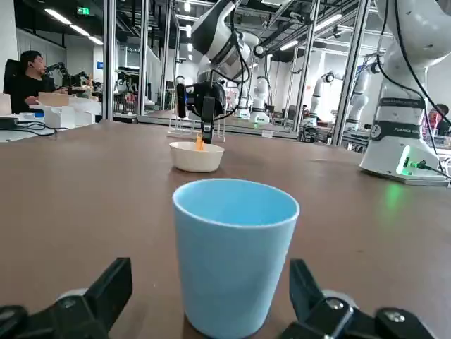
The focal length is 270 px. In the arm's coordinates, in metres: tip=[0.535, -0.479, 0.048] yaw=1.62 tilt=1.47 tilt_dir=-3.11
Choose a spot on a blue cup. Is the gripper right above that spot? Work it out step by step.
Blue cup: at (226, 277)
Where the gripper would land: (209, 291)
Gap right in the picture ≈ 0.009 m
Gap up in the picture ≈ -0.007 m (measured parallel to the ground, though from here the point appears above the landing spot)
Picture right, in the arm's axes = (cos(yaw), sin(yaw)) = (cos(1.62), sin(1.62)) = (-0.049, 0.999)
Picture up, in the arm's axes = (-sin(yaw), cos(yaw)) = (-0.999, -0.049)
Move = gap right × picture right + gap up × picture up = 0.009 × (-0.049, 0.999) + (-0.007) × (-0.999, -0.049) = (0.007, 0.009) m
New position = tip + move = (0.535, -0.479) + (0.007, 0.009) = (0.542, -0.470) m
Length of the move = √(0.007² + 0.009²) = 0.011 m
Lined up (within 0.02 m)? 0.011 < 0.02, so yes
